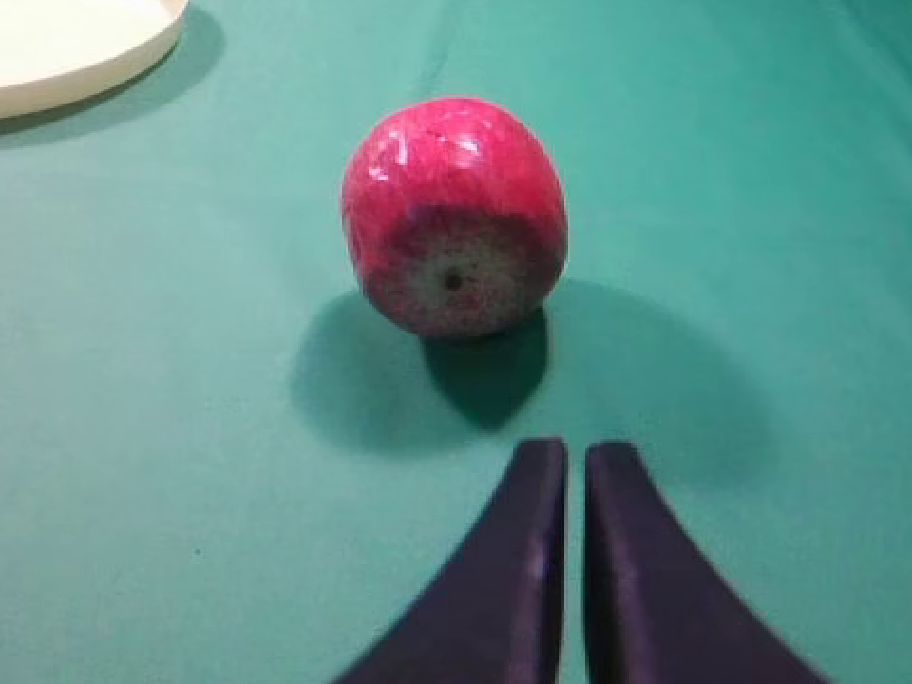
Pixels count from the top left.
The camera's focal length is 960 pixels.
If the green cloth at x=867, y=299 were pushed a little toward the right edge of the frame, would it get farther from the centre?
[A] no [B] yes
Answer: [B] yes
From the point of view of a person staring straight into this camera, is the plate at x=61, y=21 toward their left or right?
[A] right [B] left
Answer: [A] right
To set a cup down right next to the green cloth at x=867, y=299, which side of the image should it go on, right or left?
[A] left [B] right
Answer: [B] right
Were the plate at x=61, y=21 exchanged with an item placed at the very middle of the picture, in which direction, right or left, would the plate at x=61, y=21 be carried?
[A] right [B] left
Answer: [A] right
